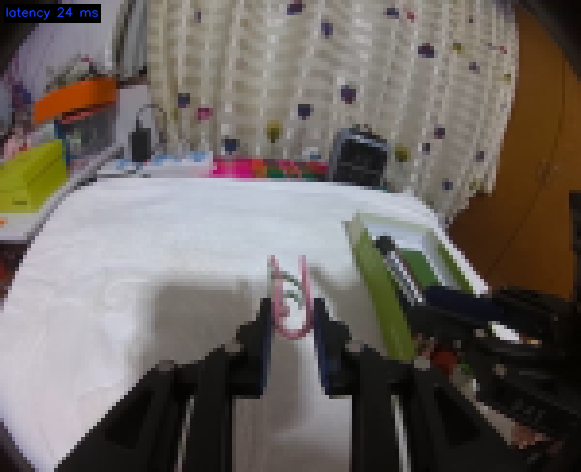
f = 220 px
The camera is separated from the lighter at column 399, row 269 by 12.5 centimeters.
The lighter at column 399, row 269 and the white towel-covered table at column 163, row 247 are 22.9 centimeters apart.
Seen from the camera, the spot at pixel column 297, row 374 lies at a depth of 15.5 centimeters.
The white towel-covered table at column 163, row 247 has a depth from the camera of 22.0 centimeters.
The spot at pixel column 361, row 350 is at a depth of 7.3 centimeters.
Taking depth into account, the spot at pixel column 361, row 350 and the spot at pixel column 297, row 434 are 10.8 centimeters apart.
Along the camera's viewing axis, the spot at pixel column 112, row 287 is 16.6 centimeters out.
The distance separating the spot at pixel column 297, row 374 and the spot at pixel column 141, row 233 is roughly 22.8 centimeters.
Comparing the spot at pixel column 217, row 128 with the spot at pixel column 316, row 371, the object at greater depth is the spot at pixel column 217, row 128.
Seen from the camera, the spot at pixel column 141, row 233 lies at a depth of 22.5 centimeters.
